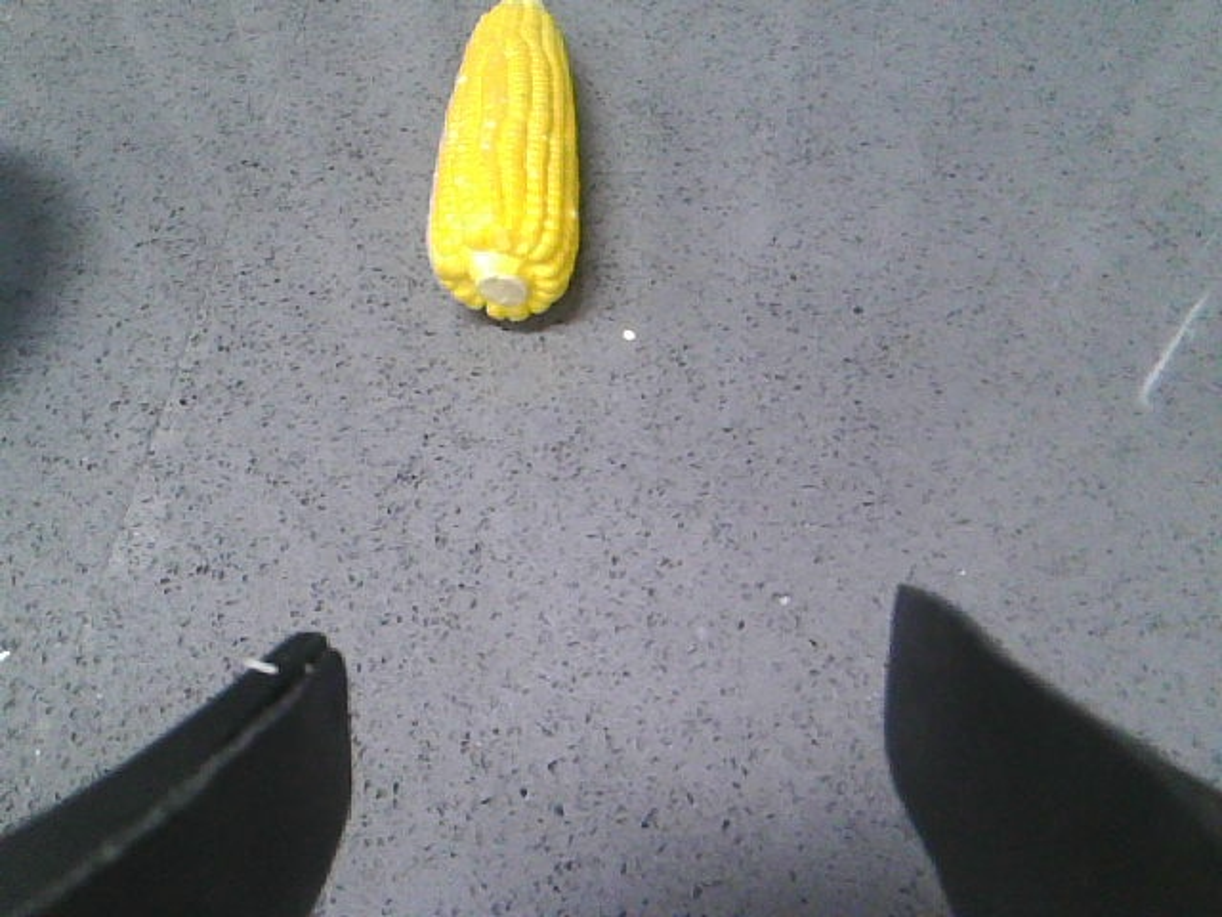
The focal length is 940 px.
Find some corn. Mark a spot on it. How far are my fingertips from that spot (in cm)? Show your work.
Where the fingertips would meet: at (629, 694), depth ~ 11.7 cm
Corn: at (503, 211), depth ~ 30.5 cm
Ahead = object depth - fingertip depth = 30.5 - 11.7 = 18.8 cm
Right of the fingertips ~ -3.6 cm
Down from the fingertips ~ -10.5 cm
Distance = sqrt(ahead**2 + right**2 + down**2) = sqrt(18.8**2 + (-3.6)**2 + (-10.5)**2) = 21.8 cm
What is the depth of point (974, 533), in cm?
28.3
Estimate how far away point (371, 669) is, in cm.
26.0
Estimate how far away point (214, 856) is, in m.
0.081
